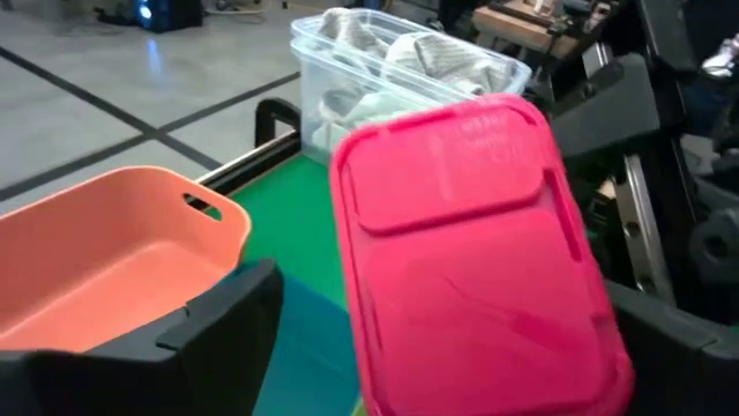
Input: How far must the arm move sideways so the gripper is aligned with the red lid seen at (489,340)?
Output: right by 1.0cm
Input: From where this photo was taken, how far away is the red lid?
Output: 6.3cm
